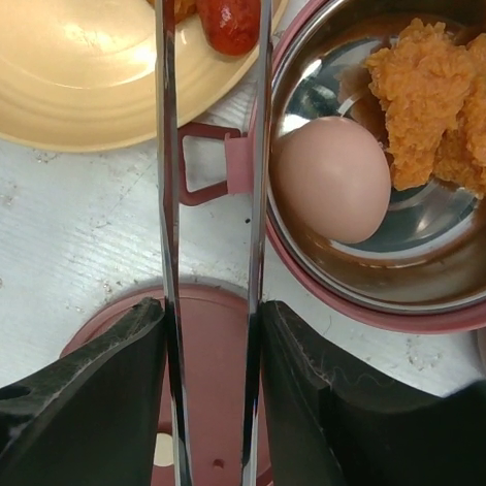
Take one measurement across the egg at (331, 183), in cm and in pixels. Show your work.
Real span: about 5.3 cm
Edges: (331, 117), (331, 238)
Span in pixels = 238 - 117 = 121 px
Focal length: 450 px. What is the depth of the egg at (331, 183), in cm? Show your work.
Distance from the camera = focal length * real span / span in pixels = 450 * 5.3 / 121 = 19.7 cm
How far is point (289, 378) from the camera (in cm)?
8.8
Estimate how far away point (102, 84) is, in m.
0.218
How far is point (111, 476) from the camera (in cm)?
7.4
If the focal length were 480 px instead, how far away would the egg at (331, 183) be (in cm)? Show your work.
Distance from the camera = focal length * real span / span in pixels = 480 * 5.3 / 121 = 21.0 cm
